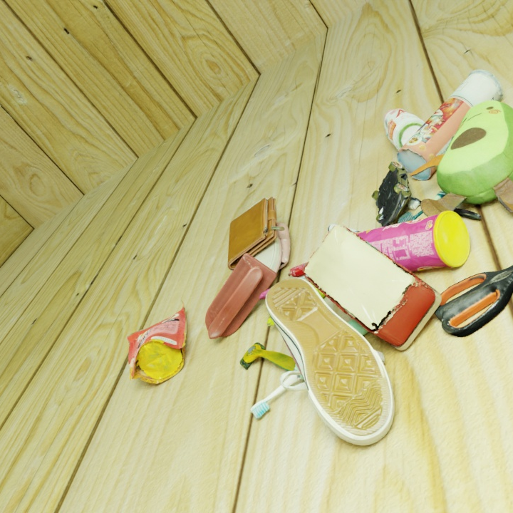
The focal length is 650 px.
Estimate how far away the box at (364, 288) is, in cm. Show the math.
Edges: (316, 249), (425, 325)
Actual span across the line of sight ≈ 16.0 cm
Span in pixels = √((425 - 316)² + (325 - 249)²) = 133 px
Depth = focal length · actual span / span in pixels = 650 · 16.0 / 133 = 78.2 cm
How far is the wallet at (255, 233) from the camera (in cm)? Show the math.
Edges: (274, 198), (231, 268)
Actual span across the line of sight ≈ 14.7 cm
Span in pixels = √((274 - 231)² + (268 - 198)²) = 82 px
Depth = focal length · actual span / span in pixels = 650 · 14.7 / 82 = 116.5 cm
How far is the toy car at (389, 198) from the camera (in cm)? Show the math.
Edges: (406, 171), (377, 221)
Actual span across the line of sight ≈ 9.2 cm
Span in pixels = √((406 - 377)² + (221 - 171)²) = 58 px
Depth = focal length · actual span / span in pixels = 650 · 9.2 / 58 = 103.1 cm
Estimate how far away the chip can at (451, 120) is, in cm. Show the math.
Edges: (399, 163), (495, 76)
Actual span across the line of sight ≈ 21.8 cm
Span in pixels = √((495 - 399)² + (163 - 76)²) = 130 px
Depth = focal length · actual span / span in pixels = 650 · 21.8 / 130 = 109.0 cm
